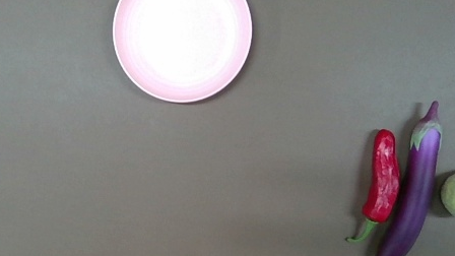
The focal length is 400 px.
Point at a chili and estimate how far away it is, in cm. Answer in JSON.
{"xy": [386, 174], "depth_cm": 56.4}
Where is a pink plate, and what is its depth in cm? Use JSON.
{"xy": [183, 20], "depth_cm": 56.9}
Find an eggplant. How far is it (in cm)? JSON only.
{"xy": [417, 188], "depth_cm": 56.0}
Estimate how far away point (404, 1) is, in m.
0.559
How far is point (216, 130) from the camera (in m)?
0.599
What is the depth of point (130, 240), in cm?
63.1
